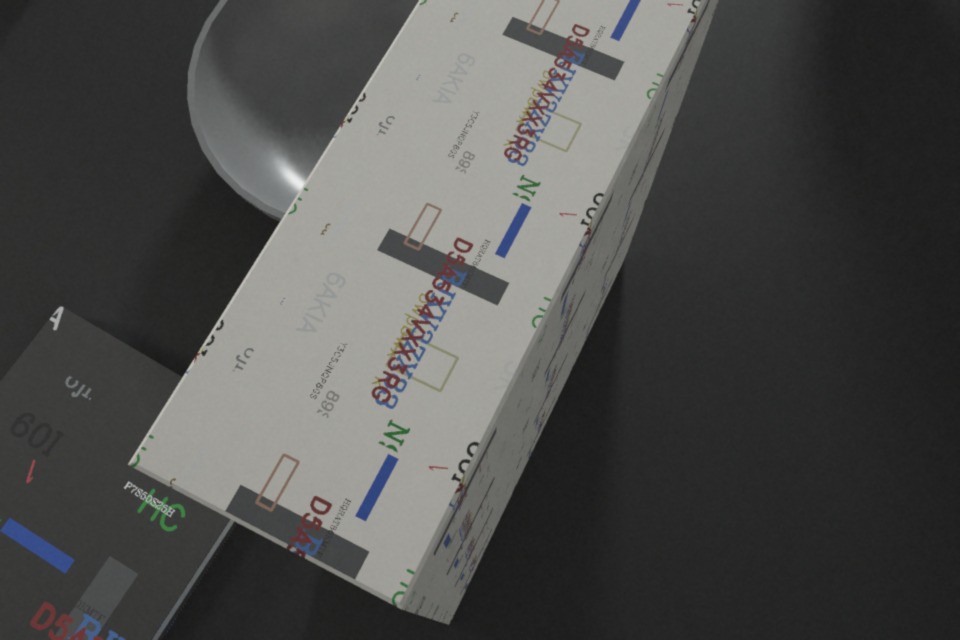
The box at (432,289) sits 7 inches from the camera.
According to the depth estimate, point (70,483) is 14 inches from the camera.
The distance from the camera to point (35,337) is 15 inches.
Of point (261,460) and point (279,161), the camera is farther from point (279,161).
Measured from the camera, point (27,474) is 14 inches away.
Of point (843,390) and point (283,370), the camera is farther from point (843,390).
